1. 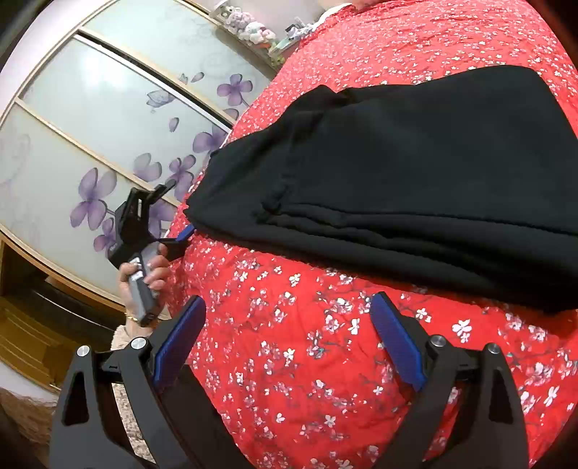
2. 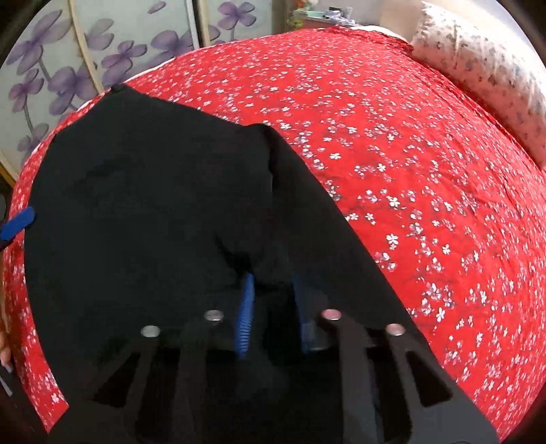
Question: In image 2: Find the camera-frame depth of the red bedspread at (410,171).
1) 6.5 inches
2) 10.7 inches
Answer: 1

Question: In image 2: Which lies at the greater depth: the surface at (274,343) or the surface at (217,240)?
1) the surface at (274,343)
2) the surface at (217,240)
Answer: 2

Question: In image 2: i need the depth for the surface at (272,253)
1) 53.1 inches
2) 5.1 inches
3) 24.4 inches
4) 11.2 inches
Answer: 2

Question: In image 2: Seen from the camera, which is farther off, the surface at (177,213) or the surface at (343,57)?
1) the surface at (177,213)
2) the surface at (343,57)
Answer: 2

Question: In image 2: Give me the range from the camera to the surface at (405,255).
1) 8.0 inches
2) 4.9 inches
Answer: 2

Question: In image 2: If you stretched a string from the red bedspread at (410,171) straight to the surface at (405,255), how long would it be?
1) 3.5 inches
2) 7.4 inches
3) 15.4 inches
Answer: 1

